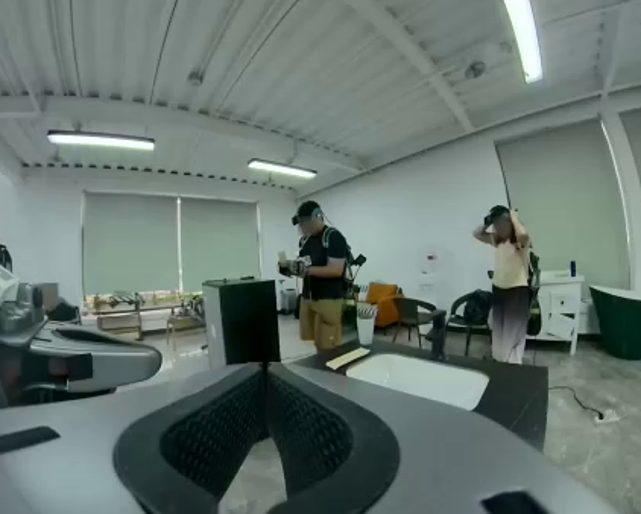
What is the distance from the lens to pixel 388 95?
7.340ft

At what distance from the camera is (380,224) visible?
12.946 feet

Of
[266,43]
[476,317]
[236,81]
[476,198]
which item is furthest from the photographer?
[476,198]

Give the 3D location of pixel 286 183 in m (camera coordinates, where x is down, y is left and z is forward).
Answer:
(-1.623, 0.717, 4.844)

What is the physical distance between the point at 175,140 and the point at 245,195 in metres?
2.041

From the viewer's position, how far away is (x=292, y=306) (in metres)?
4.837

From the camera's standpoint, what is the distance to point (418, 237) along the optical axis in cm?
349.6

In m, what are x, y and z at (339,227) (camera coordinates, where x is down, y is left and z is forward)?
(-0.584, -0.383, 4.577)

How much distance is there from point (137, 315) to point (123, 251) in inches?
45.46

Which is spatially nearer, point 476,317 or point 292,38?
point 292,38

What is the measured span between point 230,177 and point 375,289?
11.248ft

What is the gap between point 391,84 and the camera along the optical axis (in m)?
2.062

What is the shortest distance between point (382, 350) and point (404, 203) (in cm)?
311.2

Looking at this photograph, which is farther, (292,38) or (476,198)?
(476,198)

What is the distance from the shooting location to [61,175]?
2.133 meters

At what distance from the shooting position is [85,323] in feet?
7.772

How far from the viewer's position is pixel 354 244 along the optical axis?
170.85 inches

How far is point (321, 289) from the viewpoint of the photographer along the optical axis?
5.849ft

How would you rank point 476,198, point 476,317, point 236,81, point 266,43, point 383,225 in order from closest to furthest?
point 266,43, point 236,81, point 476,317, point 476,198, point 383,225

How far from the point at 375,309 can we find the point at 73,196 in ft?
17.028

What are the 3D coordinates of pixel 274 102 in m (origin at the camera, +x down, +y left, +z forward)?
(-1.686, 0.443, 2.168)

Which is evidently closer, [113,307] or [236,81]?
[236,81]

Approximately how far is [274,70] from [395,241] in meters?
2.977
